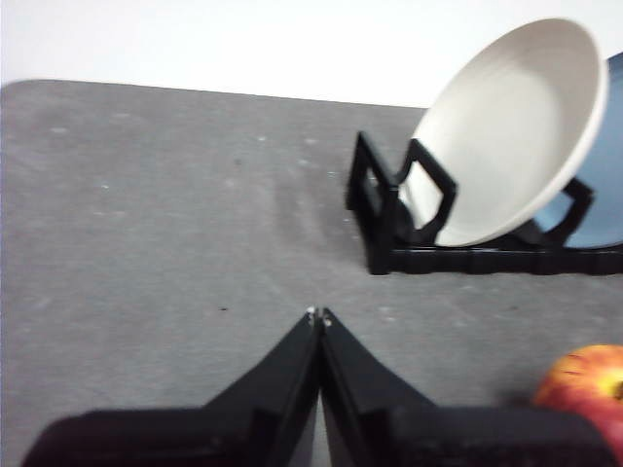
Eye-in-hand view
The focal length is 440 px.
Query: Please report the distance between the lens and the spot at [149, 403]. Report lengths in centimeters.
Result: 23.9
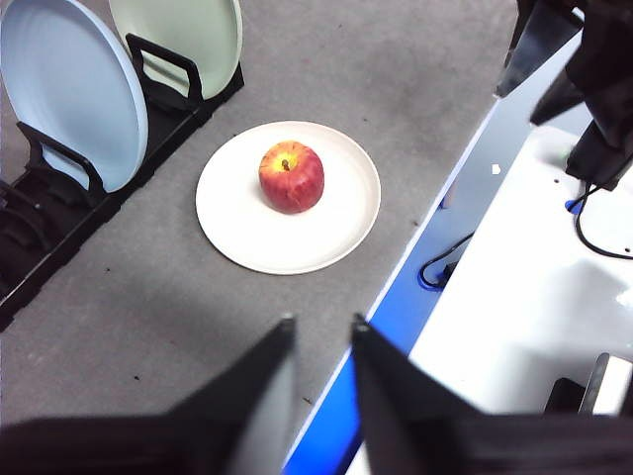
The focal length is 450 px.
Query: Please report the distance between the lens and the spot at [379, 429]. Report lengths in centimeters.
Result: 8.8
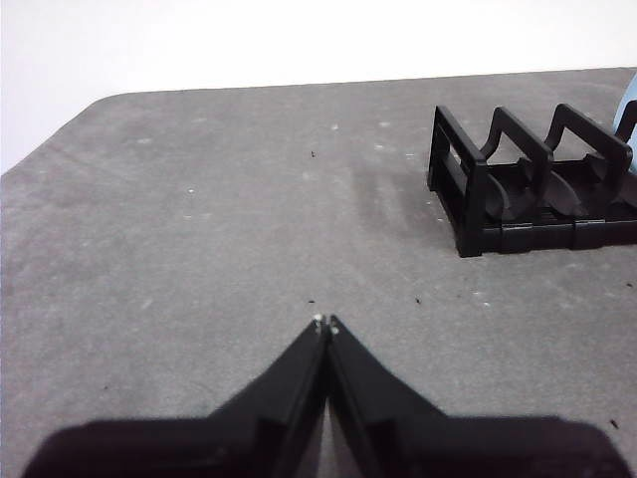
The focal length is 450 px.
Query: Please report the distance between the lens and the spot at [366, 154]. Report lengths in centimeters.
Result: 50.5
